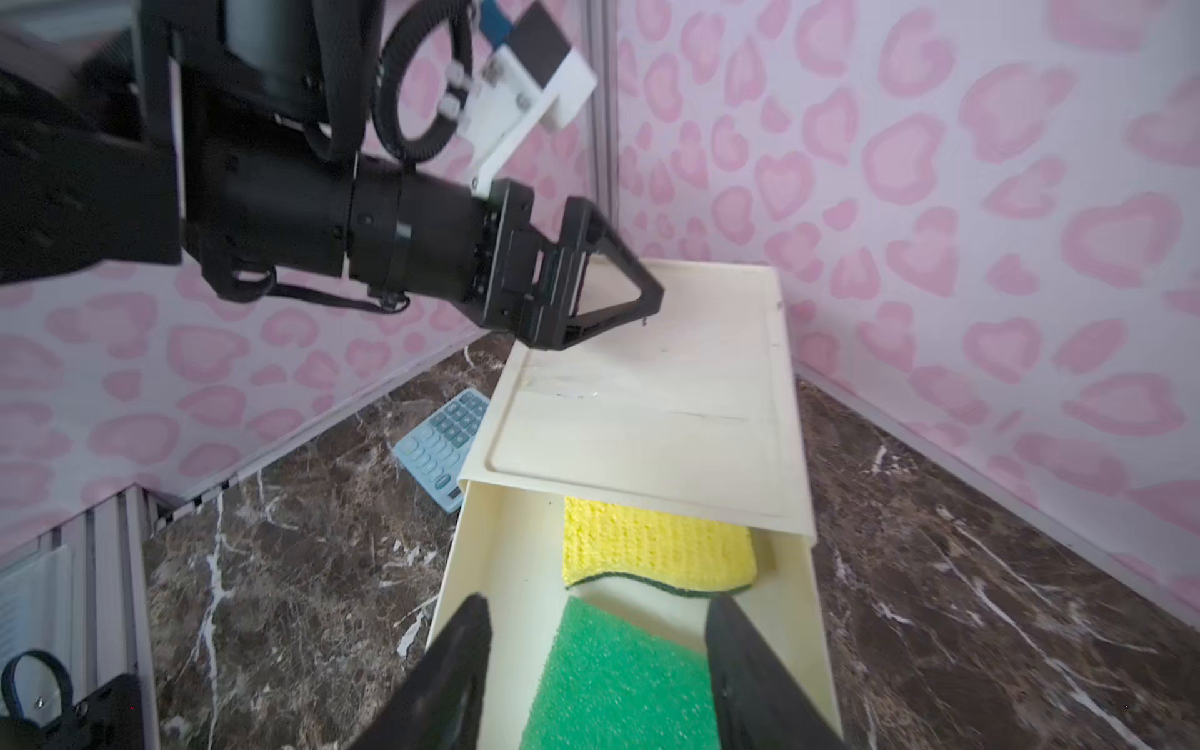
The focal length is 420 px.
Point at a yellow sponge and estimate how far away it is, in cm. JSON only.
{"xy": [656, 546], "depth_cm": 24.4}
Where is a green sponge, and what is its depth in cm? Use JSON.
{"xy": [616, 681], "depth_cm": 21.2}
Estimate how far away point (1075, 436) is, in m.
0.387
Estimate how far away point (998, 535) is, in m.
0.410
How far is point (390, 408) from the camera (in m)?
0.552
